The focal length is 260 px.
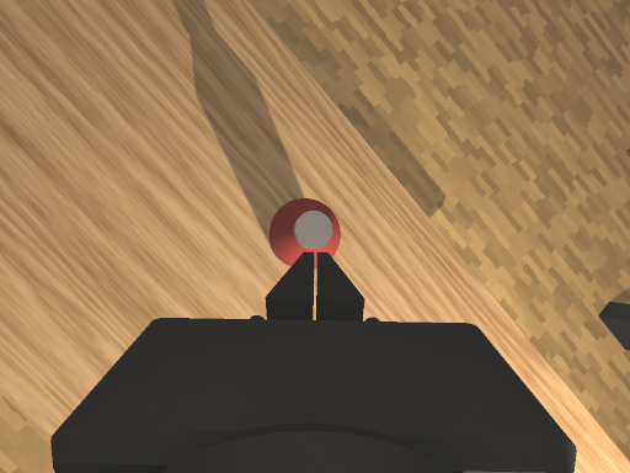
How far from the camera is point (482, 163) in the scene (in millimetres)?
1413

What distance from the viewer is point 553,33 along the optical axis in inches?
61.05

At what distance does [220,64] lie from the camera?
358 mm

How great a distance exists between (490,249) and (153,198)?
1.561 m

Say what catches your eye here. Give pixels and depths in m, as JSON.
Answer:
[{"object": "bottle", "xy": [305, 230], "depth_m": 0.203}]

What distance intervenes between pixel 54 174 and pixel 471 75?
5.972 feet

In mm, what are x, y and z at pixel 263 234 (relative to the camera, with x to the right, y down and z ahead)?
(-69, -3, 353)

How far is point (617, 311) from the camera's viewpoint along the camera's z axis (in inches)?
56.24

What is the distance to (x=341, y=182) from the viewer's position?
1.235ft

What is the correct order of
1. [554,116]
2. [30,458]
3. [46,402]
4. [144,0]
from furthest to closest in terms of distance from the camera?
1. [554,116]
2. [30,458]
3. [144,0]
4. [46,402]

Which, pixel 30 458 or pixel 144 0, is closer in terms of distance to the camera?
pixel 144 0

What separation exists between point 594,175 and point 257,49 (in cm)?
209.7

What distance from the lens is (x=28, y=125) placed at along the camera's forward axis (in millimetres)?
314

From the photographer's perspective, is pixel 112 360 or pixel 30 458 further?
pixel 30 458

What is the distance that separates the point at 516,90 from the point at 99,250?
2.014m

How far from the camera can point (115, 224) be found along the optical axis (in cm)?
32.4

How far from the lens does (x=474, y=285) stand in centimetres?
40.3

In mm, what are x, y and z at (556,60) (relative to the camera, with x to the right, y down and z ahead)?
(1435, -1041, 1543)
